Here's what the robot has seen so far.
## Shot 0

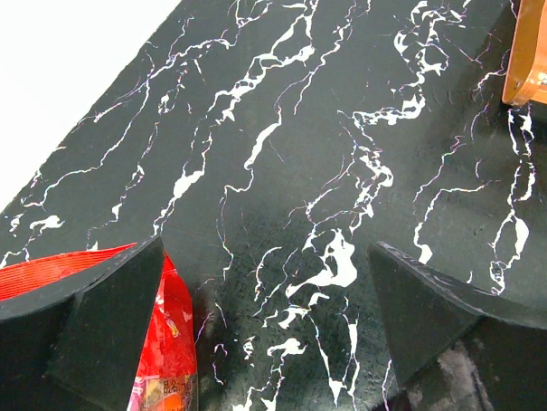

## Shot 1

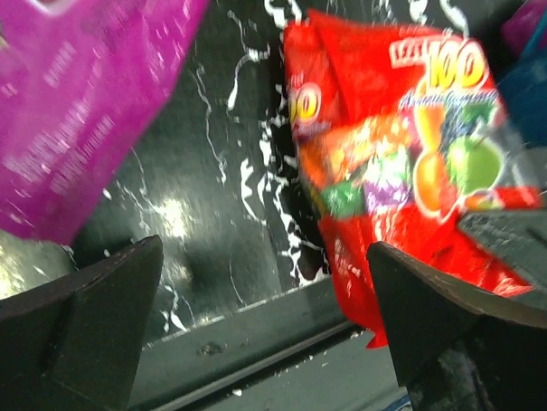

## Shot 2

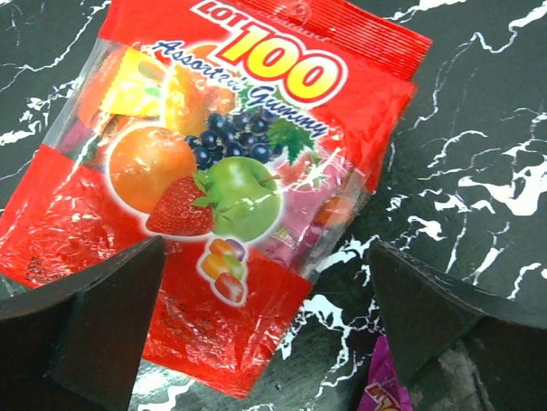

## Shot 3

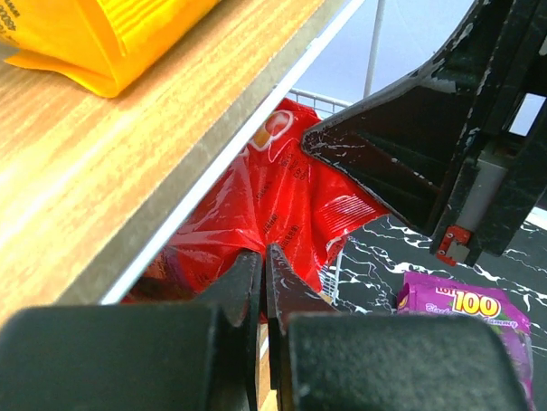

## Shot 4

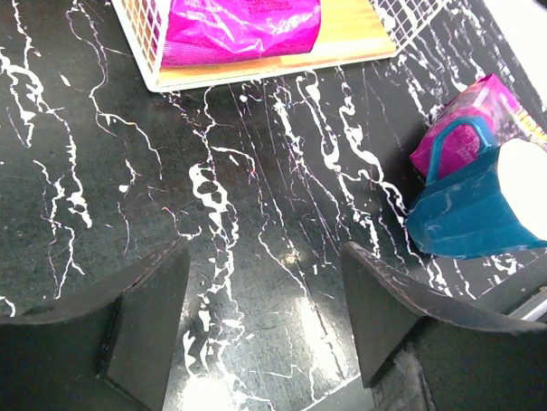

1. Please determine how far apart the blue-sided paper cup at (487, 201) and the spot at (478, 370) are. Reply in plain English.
It comes to 23.9 centimetres.
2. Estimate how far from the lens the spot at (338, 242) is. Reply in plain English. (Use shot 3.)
Approximately 17.4 centimetres.
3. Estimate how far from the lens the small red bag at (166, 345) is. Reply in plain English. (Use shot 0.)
Approximately 16.7 centimetres.
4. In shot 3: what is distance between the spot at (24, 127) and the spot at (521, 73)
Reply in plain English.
I get 12.7 centimetres.
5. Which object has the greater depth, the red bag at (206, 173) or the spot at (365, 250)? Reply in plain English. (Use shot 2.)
The more distant is the spot at (365, 250).
